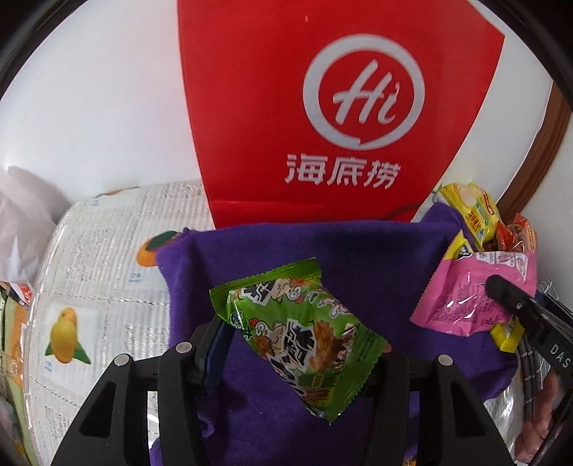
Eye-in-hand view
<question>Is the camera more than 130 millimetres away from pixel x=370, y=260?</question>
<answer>Yes</answer>
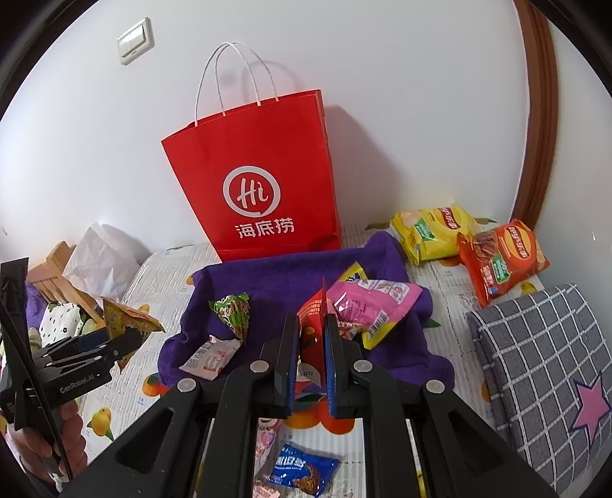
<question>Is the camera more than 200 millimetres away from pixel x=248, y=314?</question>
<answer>Yes</answer>
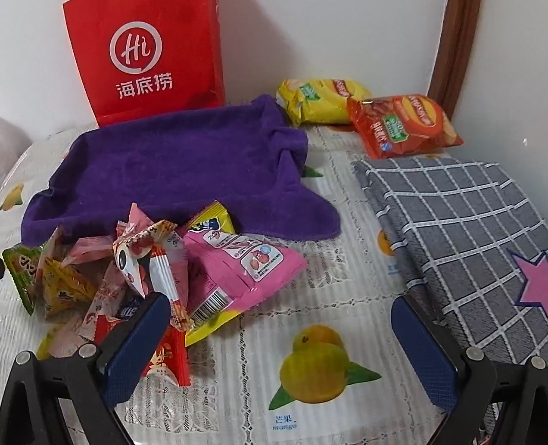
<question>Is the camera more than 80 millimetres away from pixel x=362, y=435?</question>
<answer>Yes</answer>
